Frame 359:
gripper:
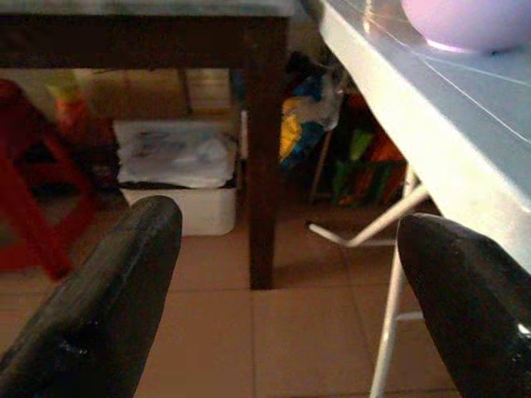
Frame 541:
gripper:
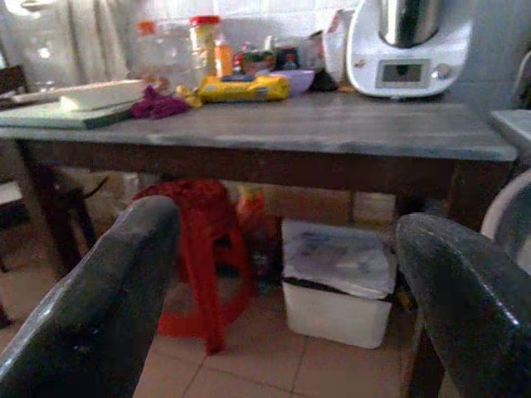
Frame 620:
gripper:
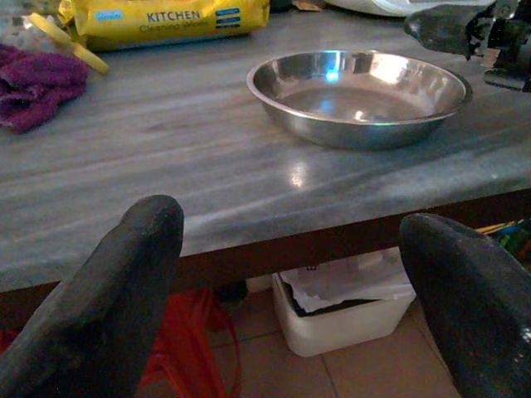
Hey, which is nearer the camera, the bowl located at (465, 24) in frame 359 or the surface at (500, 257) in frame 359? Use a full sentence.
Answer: Of the bowl located at (465, 24) in frame 359 and the surface at (500, 257) in frame 359, the lower depth value goes to the surface at (500, 257) in frame 359.
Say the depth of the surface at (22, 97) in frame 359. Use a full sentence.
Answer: The surface at (22, 97) in frame 359 appears at a camera distance of 83.7 cm.
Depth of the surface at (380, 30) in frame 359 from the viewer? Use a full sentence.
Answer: The surface at (380, 30) in frame 359 has a depth from the camera of 33.9 cm.
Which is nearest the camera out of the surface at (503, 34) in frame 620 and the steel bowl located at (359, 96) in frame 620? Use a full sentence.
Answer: Out of the surface at (503, 34) in frame 620 and the steel bowl located at (359, 96) in frame 620, closest to the camera is the surface at (503, 34) in frame 620.
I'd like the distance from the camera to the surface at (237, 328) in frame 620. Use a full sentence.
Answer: The surface at (237, 328) in frame 620 is at a depth of 89.0 cm.
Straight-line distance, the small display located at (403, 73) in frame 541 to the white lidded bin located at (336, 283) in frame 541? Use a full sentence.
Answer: Between the small display located at (403, 73) in frame 541 and the white lidded bin located at (336, 283) in frame 541, the distance is 56.7 cm.
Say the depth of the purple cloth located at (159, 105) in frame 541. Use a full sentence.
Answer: Measured from the camera, the purple cloth located at (159, 105) in frame 541 is 81.7 cm away.
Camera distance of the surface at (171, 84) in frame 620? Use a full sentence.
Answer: The photo places the surface at (171, 84) in frame 620 at a depth of 33.2 cm.
